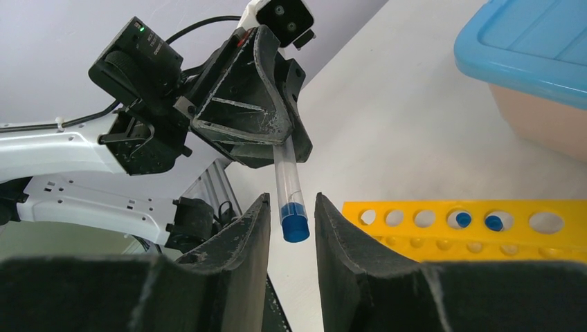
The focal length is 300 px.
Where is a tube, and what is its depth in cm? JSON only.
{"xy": [290, 198], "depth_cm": 14.6}
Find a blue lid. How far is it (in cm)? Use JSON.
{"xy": [520, 45], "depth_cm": 26.4}
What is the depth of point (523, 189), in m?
0.34
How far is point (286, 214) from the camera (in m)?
0.14
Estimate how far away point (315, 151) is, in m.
0.59
